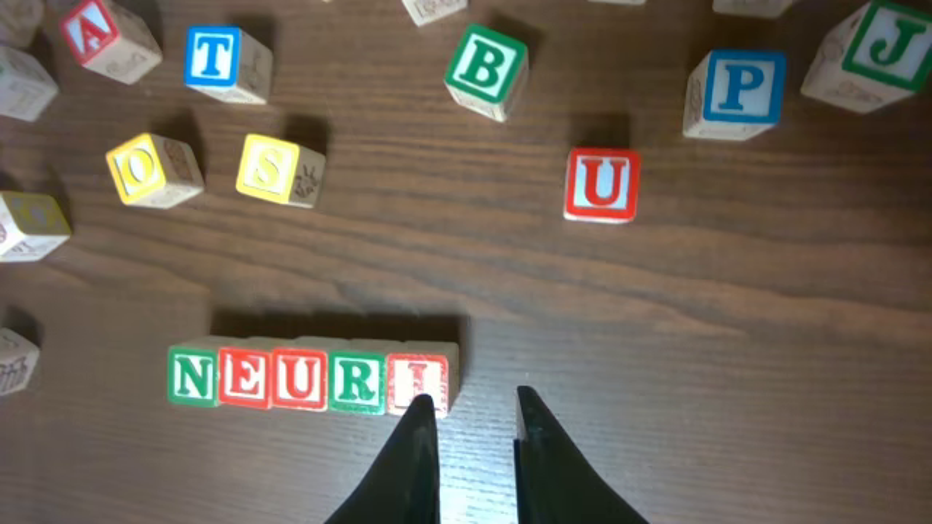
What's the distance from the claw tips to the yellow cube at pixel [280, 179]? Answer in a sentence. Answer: The Euclidean distance from the gripper fingertips to the yellow cube at pixel [280, 179] is 182 mm.
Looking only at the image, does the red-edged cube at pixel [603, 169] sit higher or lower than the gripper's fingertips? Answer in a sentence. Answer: In the image, the red-edged cube at pixel [603, 169] appears higher than the gripper's fingertips.
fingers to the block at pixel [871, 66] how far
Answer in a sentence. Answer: The block at pixel [871, 66] is located 220 mm from the end effector's fingertips.
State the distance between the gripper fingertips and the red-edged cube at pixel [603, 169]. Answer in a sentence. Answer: The gap between the jaw tips and the red-edged cube at pixel [603, 169] is about 148 mm.
